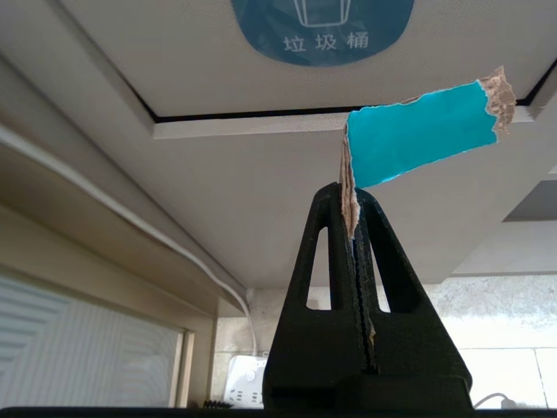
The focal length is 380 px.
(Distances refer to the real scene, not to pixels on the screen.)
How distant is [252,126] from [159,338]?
463 mm

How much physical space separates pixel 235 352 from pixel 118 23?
27.42 inches

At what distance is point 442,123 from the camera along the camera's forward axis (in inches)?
4.41

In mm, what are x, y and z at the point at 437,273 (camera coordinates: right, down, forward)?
(299, 121, 676)

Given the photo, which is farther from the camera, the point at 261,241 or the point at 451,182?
the point at 261,241

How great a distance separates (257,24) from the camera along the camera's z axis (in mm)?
213

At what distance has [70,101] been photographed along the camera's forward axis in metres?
0.271

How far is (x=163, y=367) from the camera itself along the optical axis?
630mm

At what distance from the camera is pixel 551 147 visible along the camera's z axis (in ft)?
1.004

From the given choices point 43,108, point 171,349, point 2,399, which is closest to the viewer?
point 43,108

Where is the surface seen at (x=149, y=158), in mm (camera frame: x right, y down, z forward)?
(-112, -44, 339)

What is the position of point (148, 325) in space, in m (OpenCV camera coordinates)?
(-0.202, 0.183, 0.604)

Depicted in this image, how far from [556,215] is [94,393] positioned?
0.854 meters

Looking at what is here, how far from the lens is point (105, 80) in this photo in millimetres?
252

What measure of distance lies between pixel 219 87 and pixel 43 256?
0.249m

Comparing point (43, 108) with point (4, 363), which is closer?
point (43, 108)

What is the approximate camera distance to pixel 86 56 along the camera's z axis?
9.18 inches

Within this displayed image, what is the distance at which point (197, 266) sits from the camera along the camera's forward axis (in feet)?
1.766

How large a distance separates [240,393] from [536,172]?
621 mm

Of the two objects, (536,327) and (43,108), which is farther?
(536,327)

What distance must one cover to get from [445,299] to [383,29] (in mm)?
675

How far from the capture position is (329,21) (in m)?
0.210

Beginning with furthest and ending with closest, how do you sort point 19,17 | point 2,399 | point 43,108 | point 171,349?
1. point 171,349
2. point 2,399
3. point 43,108
4. point 19,17
